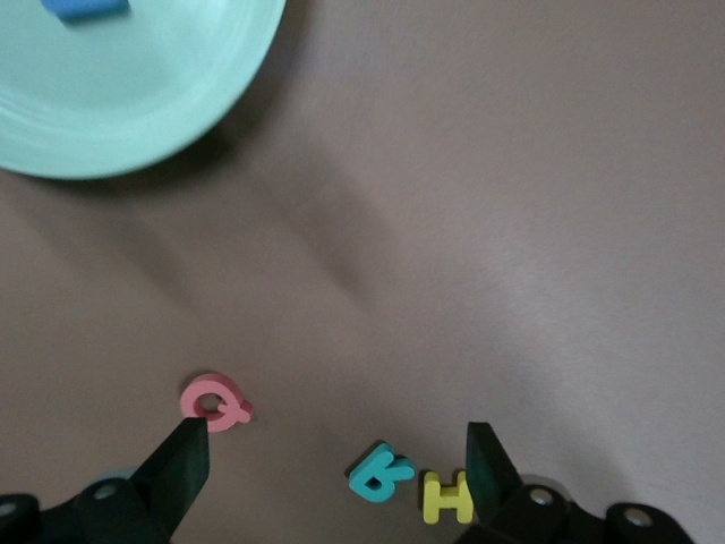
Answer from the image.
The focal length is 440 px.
tool tip to the glossy pale green plate at 107,95 along axis (centimetres): 4.1
gripper centering move for the glossy pale green plate at 107,95 (centimetres; count right and down as positive): (-10.4, -13.9)
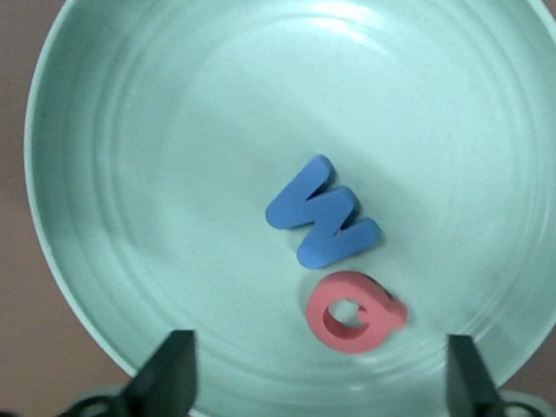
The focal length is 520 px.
tool tip to the glossy pale green plate at 279,20 along axis (centimetres): 3.2
gripper centering move for the glossy pale green plate at 279,20 (centimetres; count right and down as positive): (-1.7, -11.5)
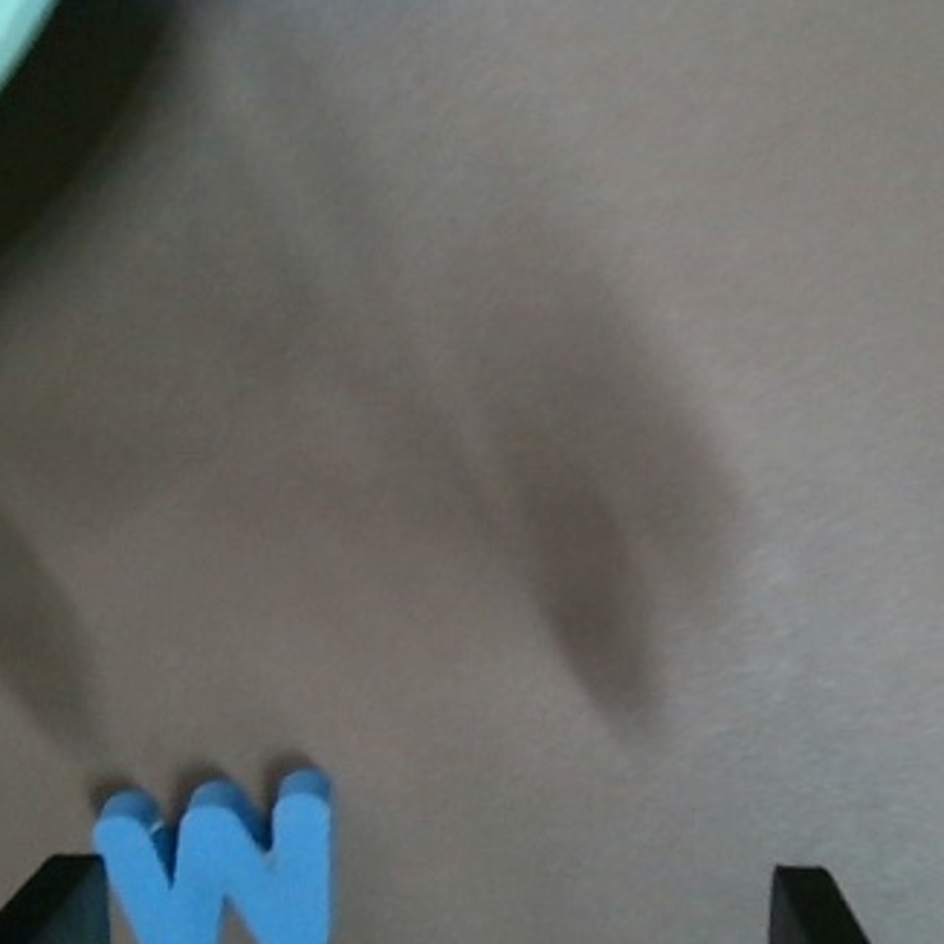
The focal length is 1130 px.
tool tip to the blue letter at 172,887 along axis (centimetres): 2.1
